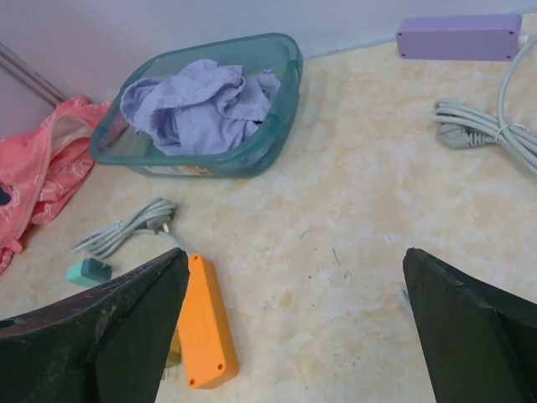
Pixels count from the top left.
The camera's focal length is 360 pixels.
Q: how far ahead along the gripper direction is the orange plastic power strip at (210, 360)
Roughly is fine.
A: 4 cm
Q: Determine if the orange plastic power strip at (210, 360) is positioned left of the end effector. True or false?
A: true
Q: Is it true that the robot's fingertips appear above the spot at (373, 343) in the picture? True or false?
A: true
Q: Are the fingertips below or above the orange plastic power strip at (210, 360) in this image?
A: above
